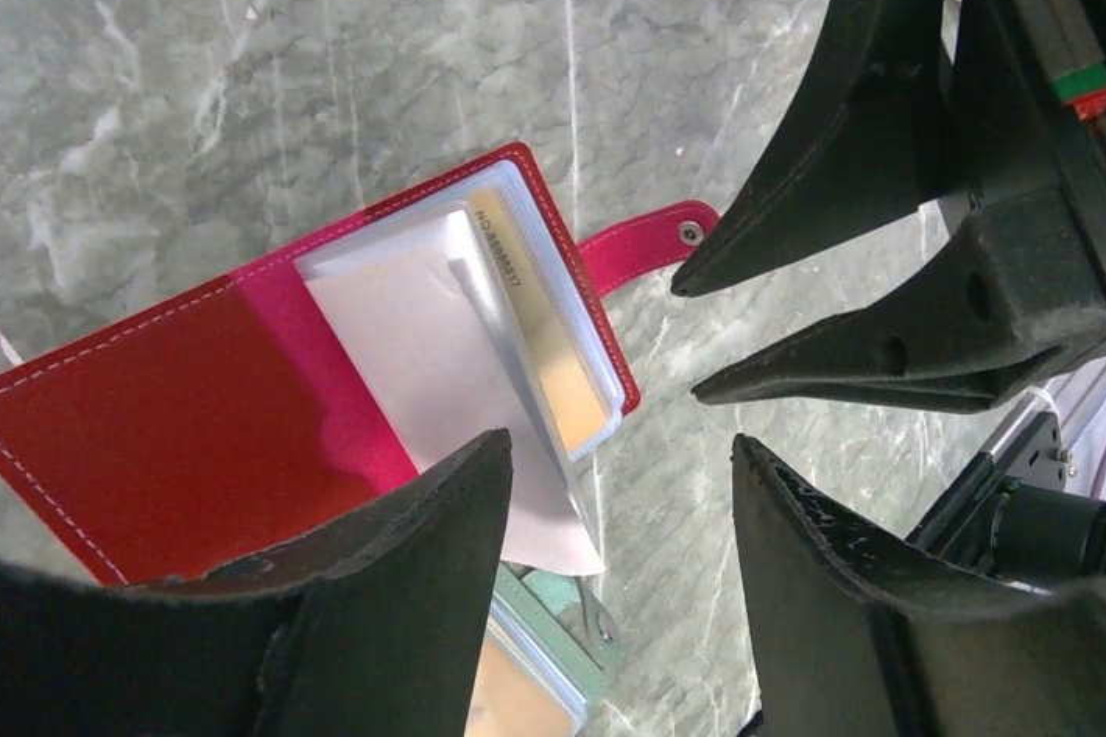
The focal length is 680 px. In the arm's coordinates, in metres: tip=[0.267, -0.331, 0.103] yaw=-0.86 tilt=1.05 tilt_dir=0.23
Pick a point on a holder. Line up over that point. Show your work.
Holder: pixel (176, 424)
Spot straight below the gripper: (457, 417)
Gap right in the picture: about -0.078 m
Gap up in the picture: about 0.003 m
Picture right, in the arm's axes = (cos(yaw), sin(yaw)) = (cos(-0.86), sin(-0.86)) = (0.652, -0.758)
Picture up, in the arm's axes = (-sin(yaw), cos(yaw)) = (0.758, 0.652)
Move = gap right * picture right + gap up * picture up = -0.078 * (0.652, -0.758) + 0.003 * (0.758, 0.652) = (-0.049, 0.061) m
Goal = tip + move = (0.267, -0.331) + (-0.049, 0.061) = (0.218, -0.270) m
Distance to move = sqrt((-0.049)^2 + 0.061^2) = 0.078 m
Lined up already (within 0.02 m)? 0.078 >= 0.02, so no
